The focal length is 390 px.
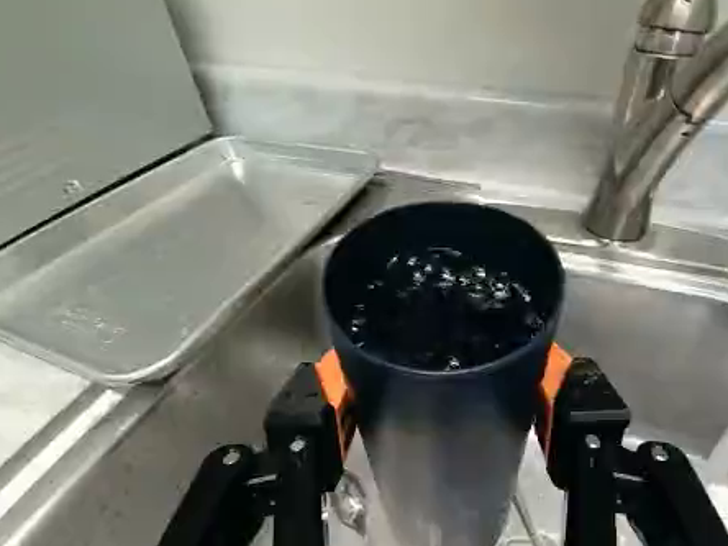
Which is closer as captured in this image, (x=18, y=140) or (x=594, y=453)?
(x=594, y=453)

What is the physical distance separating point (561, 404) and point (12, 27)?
1.535ft

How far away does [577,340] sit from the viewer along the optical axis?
1.130 feet

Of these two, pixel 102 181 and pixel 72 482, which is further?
pixel 102 181

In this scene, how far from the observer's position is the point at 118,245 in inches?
17.02

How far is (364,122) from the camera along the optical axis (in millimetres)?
467

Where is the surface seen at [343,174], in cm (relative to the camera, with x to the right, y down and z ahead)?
(-2.2, -11.5, 47.1)

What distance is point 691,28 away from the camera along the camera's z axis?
20.6 centimetres

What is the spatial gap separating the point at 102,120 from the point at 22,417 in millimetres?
279

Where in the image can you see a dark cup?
(440, 474)

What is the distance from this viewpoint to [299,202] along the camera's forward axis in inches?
17.44

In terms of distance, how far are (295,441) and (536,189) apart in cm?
37.9

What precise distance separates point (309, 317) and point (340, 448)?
24.0 centimetres

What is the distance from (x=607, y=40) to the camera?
0.32 metres

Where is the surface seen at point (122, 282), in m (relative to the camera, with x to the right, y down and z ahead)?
(-0.200, 0.008, 0.377)

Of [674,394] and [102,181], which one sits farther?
[102,181]

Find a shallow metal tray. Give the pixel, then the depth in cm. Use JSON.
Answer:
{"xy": [164, 258], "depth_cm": 40.1}

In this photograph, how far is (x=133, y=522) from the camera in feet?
0.88

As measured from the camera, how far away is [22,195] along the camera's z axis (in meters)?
0.39
